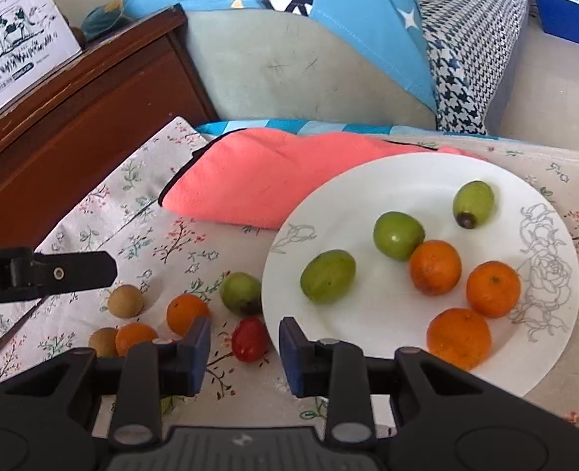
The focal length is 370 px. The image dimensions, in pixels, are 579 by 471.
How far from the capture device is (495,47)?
62.5 cm

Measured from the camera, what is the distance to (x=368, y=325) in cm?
21.0

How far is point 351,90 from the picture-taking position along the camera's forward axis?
378 millimetres

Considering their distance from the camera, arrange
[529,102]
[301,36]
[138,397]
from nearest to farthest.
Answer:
1. [138,397]
2. [301,36]
3. [529,102]

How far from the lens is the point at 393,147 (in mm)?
310

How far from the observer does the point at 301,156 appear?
0.323m

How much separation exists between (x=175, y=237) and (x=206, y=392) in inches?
6.53

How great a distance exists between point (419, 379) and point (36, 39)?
0.506 metres

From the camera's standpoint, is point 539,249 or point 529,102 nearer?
point 539,249

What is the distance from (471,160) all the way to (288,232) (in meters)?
0.154

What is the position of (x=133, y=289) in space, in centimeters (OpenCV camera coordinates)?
(-12.3, 4.3, 27.3)

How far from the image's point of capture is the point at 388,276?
0.753 ft

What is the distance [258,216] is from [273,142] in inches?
3.77

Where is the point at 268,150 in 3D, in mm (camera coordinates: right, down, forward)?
(-18, -78, 338)

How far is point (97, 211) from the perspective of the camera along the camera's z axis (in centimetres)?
38.3

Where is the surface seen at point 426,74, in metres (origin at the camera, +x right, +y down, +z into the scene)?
(0.142, -0.159, 0.331)

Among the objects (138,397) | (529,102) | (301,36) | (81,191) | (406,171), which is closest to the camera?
(138,397)

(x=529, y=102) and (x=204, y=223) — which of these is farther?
(x=529, y=102)

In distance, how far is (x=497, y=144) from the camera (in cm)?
29.6

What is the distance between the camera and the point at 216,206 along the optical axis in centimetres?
32.3

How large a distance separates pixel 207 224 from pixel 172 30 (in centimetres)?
30.9

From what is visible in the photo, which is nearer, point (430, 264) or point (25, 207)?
point (430, 264)

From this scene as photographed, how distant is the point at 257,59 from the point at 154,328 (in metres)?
0.333
